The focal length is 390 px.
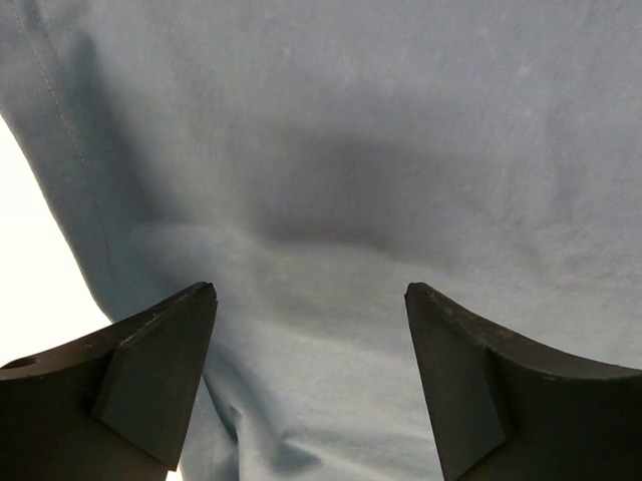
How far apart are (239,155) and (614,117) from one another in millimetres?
129

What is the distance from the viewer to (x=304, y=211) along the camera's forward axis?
16.1 cm

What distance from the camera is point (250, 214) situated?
0.549 feet

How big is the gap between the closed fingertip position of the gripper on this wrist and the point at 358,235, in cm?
3.1

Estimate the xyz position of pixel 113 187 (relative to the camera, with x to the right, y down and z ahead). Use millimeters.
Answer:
(-90, -25, 166)

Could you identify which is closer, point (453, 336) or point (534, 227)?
point (453, 336)

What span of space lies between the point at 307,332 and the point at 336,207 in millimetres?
69

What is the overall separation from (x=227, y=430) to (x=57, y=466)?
0.507ft

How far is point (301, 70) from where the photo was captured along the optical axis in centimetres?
13.5

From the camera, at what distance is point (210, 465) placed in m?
0.207

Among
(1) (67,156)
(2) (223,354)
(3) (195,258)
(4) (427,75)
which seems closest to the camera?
(4) (427,75)

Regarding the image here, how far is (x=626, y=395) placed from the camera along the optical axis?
0.044 meters

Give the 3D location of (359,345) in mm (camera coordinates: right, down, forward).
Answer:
(17, 48, 190)

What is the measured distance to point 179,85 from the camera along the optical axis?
146 mm

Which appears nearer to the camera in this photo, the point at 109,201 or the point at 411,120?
the point at 411,120

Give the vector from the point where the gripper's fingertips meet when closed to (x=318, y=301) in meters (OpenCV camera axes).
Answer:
(0.003, 0.009, 0.032)

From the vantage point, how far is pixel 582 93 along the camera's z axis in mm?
120

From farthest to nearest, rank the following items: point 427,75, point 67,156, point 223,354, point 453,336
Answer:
point 223,354
point 67,156
point 427,75
point 453,336

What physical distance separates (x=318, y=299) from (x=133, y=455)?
105 mm

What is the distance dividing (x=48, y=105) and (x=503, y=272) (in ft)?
0.602

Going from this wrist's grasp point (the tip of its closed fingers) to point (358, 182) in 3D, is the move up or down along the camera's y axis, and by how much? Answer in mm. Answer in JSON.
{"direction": "up", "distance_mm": 40}

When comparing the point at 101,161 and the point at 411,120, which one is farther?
the point at 101,161

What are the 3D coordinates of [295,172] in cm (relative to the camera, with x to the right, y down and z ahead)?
(-1.1, -2.9, 15.4)

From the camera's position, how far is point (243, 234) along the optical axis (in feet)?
0.568

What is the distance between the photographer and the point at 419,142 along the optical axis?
138mm

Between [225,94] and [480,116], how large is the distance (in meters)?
0.091

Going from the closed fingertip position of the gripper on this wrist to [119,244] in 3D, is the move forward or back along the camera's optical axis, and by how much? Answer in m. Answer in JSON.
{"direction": "forward", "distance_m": 0.022}
